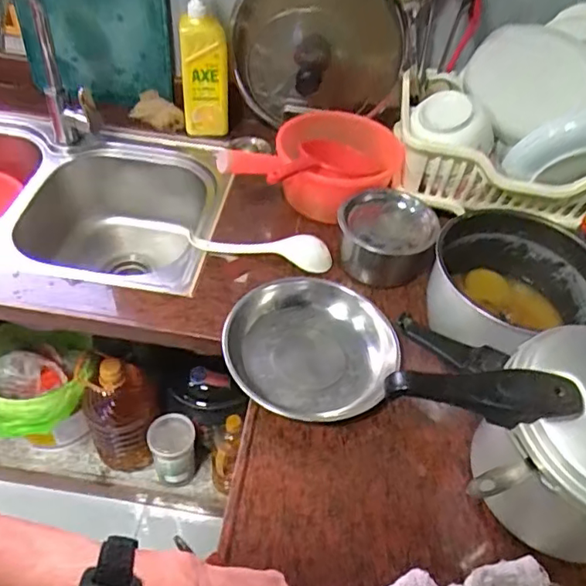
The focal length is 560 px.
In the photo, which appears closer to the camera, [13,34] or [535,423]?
[535,423]

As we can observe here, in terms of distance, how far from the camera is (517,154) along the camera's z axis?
911 millimetres

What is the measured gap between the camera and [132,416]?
123.9cm

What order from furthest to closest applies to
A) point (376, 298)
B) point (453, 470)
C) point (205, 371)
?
point (205, 371), point (376, 298), point (453, 470)

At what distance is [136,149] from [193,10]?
0.926 feet

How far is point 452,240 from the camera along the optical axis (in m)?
0.84

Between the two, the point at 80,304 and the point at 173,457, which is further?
the point at 173,457

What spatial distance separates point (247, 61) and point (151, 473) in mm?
985

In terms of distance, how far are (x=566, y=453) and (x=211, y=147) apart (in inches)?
34.47

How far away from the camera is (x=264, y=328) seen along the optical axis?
78.5 centimetres

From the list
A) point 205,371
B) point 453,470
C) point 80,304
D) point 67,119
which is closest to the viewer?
point 453,470

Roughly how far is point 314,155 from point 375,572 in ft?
2.07

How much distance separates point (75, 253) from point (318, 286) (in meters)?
0.60

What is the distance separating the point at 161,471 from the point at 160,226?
569 millimetres

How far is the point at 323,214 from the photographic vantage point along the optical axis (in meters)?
0.97

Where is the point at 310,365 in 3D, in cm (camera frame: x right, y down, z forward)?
(2.4, 9.8, 76.3)

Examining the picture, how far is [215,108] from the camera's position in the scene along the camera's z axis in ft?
3.62

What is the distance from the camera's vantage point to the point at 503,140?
942mm

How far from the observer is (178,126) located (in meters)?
1.12

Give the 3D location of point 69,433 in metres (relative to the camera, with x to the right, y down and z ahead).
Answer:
(-0.543, 0.341, 1.359)

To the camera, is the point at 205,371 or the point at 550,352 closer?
the point at 550,352

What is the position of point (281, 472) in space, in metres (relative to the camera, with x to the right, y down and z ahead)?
(-0.013, 0.211, 0.658)

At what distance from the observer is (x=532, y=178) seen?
894 mm
